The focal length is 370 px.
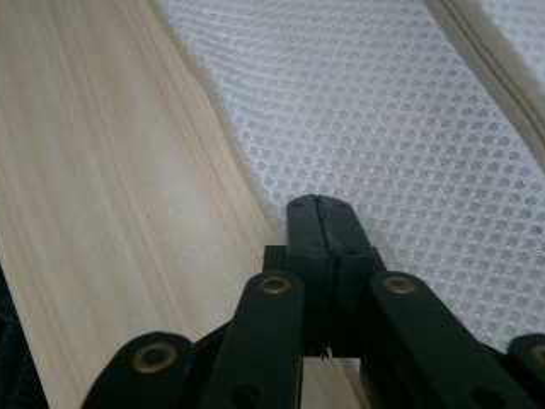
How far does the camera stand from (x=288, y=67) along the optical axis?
0.12m

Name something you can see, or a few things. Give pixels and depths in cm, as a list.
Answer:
- beige zipper [510,94]: 10.9 cm

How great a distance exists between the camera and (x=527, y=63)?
4.29 inches

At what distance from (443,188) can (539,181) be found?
0.03 m

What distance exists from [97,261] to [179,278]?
1.12 inches

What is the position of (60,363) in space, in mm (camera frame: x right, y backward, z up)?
(-68, -119, -51)

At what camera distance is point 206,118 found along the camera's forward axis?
0.12 meters

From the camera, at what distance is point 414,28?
11.6 cm

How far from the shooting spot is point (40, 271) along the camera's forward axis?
0.12 meters

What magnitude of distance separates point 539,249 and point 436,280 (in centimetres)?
2.9

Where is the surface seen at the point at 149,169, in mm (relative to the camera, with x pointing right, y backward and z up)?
(-41, -125, 12)

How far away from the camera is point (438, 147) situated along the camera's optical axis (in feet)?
0.36

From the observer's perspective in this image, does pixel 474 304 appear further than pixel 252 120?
No

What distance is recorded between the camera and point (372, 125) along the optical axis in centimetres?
11.3

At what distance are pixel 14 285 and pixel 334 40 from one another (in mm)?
133

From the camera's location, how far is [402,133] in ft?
0.37

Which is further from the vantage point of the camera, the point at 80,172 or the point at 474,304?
the point at 80,172
